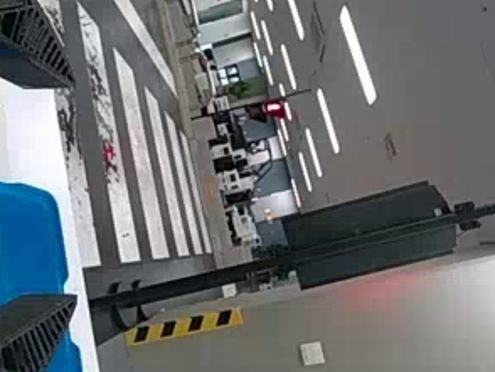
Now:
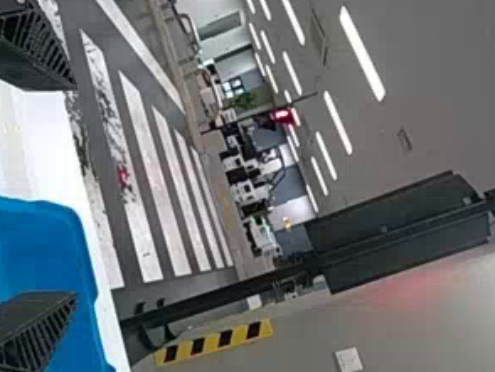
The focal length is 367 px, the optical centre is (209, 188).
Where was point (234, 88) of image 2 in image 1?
[230, 75]
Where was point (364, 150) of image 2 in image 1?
[350, 151]
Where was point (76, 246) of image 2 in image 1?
[51, 230]
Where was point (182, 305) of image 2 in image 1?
[155, 289]
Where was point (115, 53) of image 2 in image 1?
[111, 29]
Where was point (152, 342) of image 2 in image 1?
[124, 322]
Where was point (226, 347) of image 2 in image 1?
[196, 332]
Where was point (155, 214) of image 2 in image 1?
[138, 196]
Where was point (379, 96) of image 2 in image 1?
[370, 100]
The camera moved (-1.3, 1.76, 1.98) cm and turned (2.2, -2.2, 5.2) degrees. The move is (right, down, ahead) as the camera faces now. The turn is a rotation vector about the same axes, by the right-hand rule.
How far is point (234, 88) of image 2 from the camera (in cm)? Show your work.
Match in image 1: (230, 75)
Lens distortion: small
Without the rotation = (230, 75) rotated by (-2.2, 2.2, -5.2) degrees = (234, 88)
Disparity in x = 234 − 234 = 0 px, too small to triangulate
Estimated depth ≈ 796.1 cm
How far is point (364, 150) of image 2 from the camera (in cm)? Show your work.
Match in image 1: (350, 151)
Lens distortion: small
Without the rotation = (350, 151) rotated by (-2.2, 2.2, -5.2) degrees = (362, 151)
Disparity in x = 362 − 364 = -2 px, too small to triangulate
Estimated depth ≈ 573.7 cm
